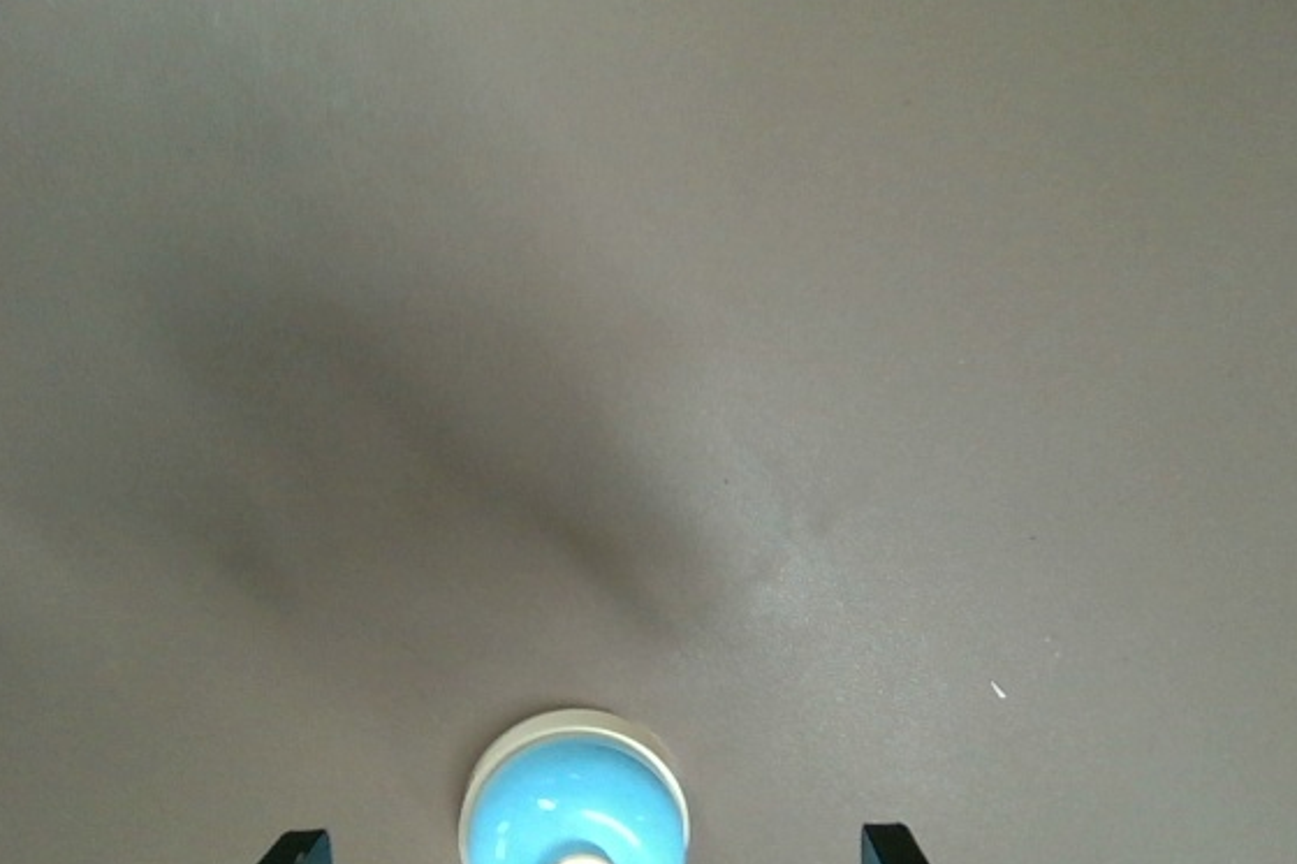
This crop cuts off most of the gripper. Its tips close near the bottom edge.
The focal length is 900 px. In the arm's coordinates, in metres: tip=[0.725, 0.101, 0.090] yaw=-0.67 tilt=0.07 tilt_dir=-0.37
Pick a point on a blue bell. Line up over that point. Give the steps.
Blue bell: at (575, 832)
Going straight down, the gripper lands at: (593, 694)
Offset right in the picture ≈ -0.006 m
Offset up in the picture ≈ -0.024 m
Picture right, in the arm's axes = (cos(yaw), sin(yaw)) = (cos(-0.67), sin(-0.67)) = (0.784, -0.621)
Picture up, in the arm's axes = (-sin(yaw), cos(yaw)) = (0.621, 0.784)
Move = offset right × picture right + offset up × picture up = -0.006 × (0.784, -0.621) + (-0.024) × (0.621, 0.784) = (-0.020, -0.015) m
Target = tip + move = (0.725, 0.101) + (-0.020, -0.015) = (0.705, 0.086) m
Length of the move = √((-0.020)² + (-0.015)²) = 0.025 m
Lined up before the move (within 0.02 m)? 0.025 ≥ 0.02, so no
